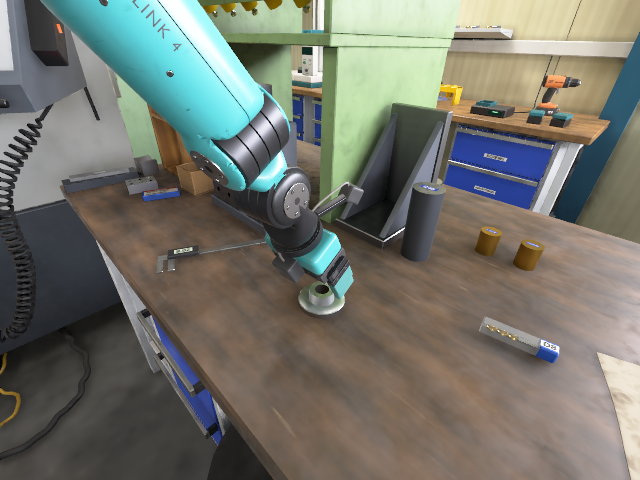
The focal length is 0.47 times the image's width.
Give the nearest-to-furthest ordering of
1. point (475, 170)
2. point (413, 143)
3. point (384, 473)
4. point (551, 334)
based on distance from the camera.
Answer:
point (384, 473) < point (551, 334) < point (413, 143) < point (475, 170)

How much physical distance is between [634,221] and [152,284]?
2.840 metres

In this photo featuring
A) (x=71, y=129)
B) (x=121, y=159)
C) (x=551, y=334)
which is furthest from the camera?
(x=121, y=159)

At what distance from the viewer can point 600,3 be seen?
1838mm

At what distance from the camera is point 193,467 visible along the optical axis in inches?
41.83

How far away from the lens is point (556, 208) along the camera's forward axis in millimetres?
2245

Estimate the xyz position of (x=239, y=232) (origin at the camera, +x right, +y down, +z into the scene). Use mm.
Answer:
(-186, -17, 726)

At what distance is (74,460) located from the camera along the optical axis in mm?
1072

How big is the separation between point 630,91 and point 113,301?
301.9 cm

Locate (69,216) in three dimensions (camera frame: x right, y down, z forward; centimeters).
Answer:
(-101.9, -9.6, 127.6)

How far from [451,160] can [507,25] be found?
1052 mm

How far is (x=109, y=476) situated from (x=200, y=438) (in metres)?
0.287

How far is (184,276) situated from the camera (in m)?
0.589

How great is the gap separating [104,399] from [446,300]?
1.397m

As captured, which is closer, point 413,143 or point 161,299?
point 161,299

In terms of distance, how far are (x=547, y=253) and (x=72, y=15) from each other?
823mm

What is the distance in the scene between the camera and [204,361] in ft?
1.428

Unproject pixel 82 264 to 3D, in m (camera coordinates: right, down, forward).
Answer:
(-1.045, 0.108, 1.381)

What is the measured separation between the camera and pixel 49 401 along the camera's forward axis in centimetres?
124.2

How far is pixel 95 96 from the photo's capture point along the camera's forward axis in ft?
3.888

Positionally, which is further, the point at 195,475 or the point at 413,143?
the point at 195,475

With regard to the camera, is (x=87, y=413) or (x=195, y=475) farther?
(x=87, y=413)

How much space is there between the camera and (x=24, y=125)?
3.543 ft
